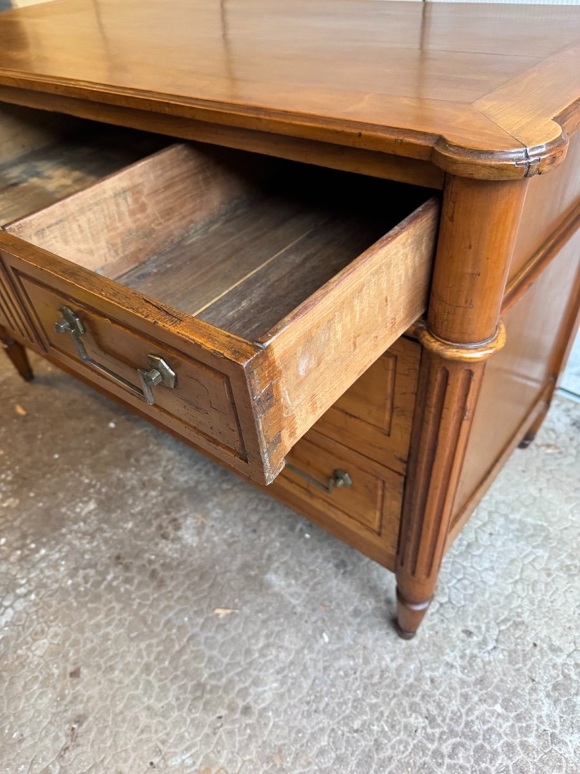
How long do you think the brass drop handle at column 144, row 375 is? Give it in metres. Just the number.
=> 0.153
What distance separates the turned wooden foot at column 409, row 615 from the brass drop handle at column 144, row 375? Give it in metres. Just the number.
=> 0.712
